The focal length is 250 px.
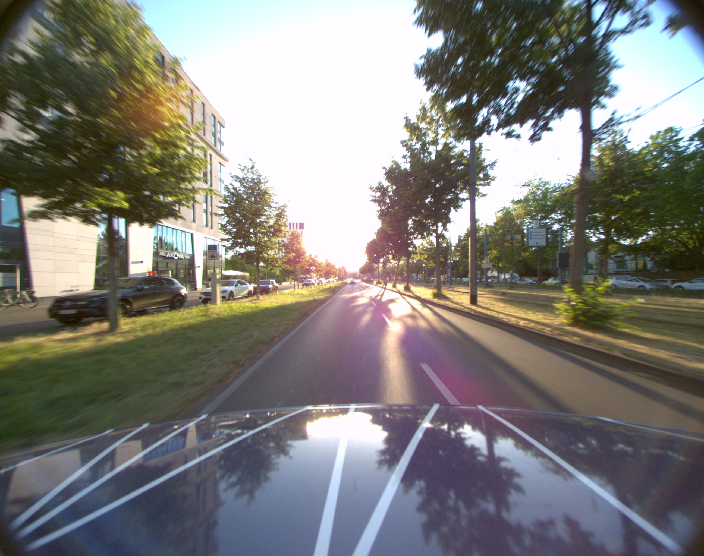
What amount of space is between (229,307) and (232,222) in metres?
5.74

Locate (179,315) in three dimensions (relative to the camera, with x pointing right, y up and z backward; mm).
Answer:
(-7015, -1411, -9959)

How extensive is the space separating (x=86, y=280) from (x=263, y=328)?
1930 cm

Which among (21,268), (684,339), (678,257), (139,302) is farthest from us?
(678,257)

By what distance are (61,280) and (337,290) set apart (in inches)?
876

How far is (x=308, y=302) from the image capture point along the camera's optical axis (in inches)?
636

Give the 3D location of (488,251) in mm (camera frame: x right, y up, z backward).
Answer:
(17675, 3832, -32393)

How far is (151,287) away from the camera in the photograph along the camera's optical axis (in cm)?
1047

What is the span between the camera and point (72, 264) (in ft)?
55.6

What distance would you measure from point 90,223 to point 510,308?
15365mm

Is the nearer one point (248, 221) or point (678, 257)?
point (248, 221)

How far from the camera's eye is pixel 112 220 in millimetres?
6755

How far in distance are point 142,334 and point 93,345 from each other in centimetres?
105

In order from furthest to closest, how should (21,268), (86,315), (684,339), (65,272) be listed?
1. (65,272)
2. (21,268)
3. (86,315)
4. (684,339)

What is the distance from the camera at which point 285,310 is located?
37.6 feet

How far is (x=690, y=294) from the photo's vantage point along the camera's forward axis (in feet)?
60.2

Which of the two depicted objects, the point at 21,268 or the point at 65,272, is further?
the point at 65,272

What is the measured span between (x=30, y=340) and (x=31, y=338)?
9.2 inches

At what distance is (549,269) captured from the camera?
62.4m

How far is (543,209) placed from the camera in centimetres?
3259

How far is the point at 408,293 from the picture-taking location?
67.9 ft

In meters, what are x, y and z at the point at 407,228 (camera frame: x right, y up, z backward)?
(4.97, 4.79, -22.75)

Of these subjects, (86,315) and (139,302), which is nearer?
(86,315)
